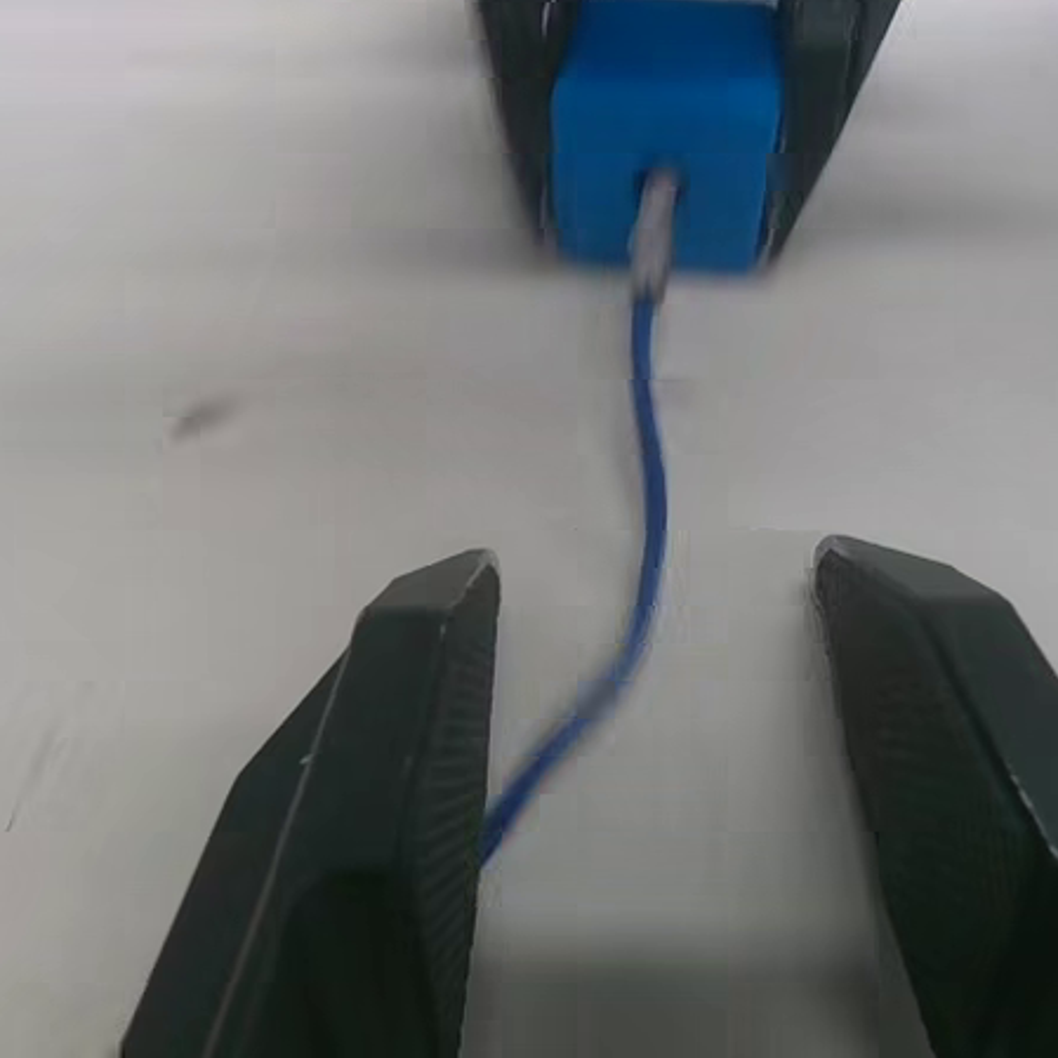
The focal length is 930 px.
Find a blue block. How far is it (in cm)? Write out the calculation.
Location: (668, 81)
Opposite edges: (553, 124), (776, 140)
Span in pixels = sqrt((776 - 553)^2 + (140 - 124)^2) = 224 px
Actual span ≈ 2.8 cm
Distance = focal length * actual span / span in pixels = 930 * 2.8 / 224 = 11.6 cm
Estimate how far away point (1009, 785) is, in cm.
6.0
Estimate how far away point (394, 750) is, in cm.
6.4
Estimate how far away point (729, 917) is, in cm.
8.7
